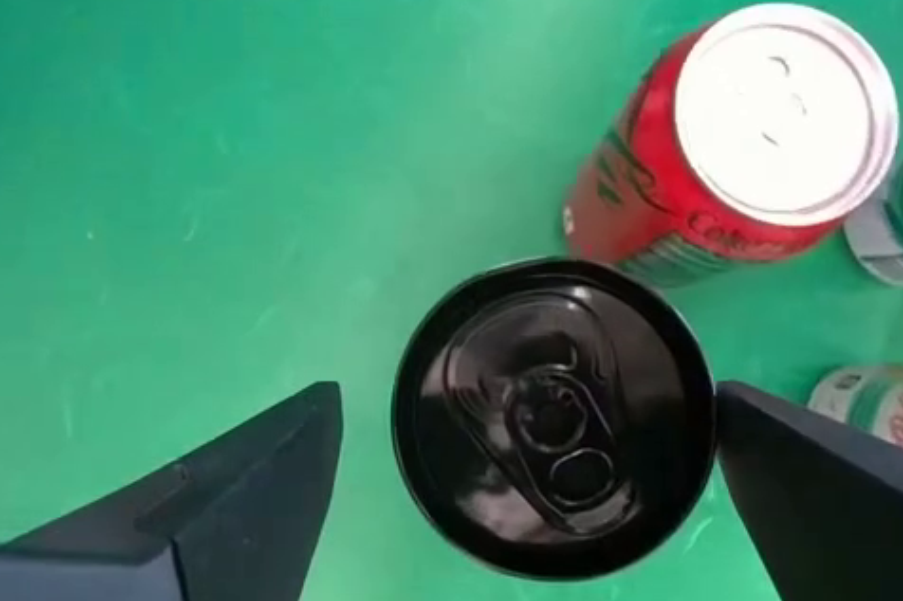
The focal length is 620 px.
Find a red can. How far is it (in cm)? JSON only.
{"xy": [744, 152], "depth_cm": 14.8}
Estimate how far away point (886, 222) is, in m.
0.241
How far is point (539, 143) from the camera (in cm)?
26.5
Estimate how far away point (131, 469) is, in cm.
24.7
